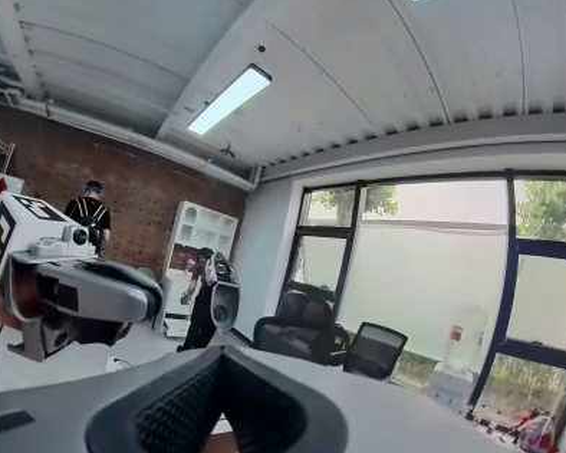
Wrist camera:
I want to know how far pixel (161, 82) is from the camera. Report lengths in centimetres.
188.4 centimetres, roughly.

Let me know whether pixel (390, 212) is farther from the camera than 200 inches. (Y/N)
N

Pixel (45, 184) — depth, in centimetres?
Estimated at 181.5 centimetres.

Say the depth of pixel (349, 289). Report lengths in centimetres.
Estimated at 272.6 centimetres.

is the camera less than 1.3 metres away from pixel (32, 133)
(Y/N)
N

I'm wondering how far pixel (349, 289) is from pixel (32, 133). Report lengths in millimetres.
Looks like 4916 millimetres.

